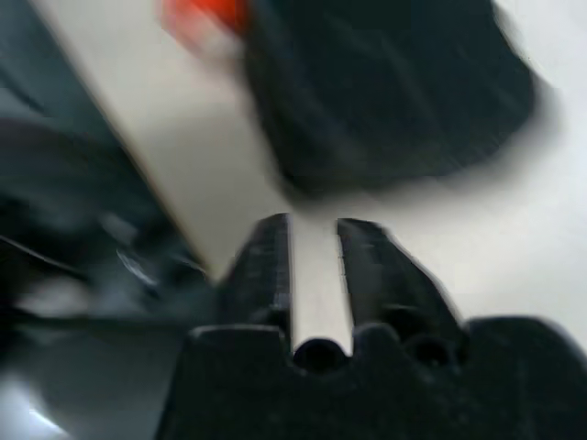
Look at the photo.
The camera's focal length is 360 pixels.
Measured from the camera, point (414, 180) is 21.8 centimeters away.
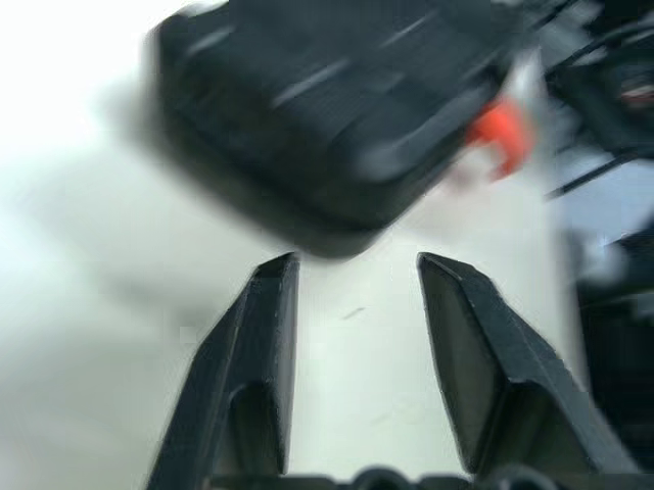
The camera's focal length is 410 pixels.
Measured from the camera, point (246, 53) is 15.5 centimeters away.
